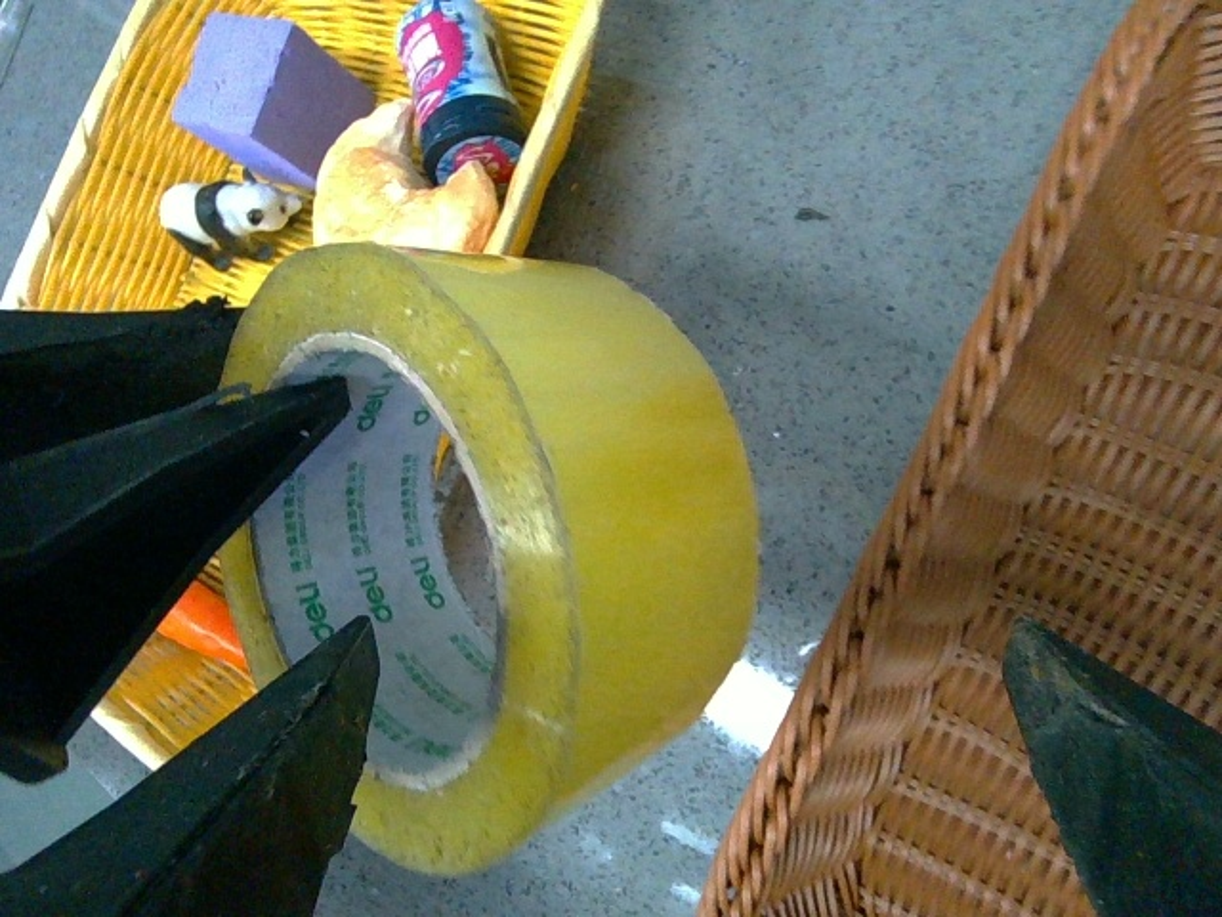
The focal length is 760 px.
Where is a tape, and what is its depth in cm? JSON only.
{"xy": [573, 478], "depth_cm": 10.5}
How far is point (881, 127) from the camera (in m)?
0.30
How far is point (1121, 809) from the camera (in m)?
0.08
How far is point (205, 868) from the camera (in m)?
0.07
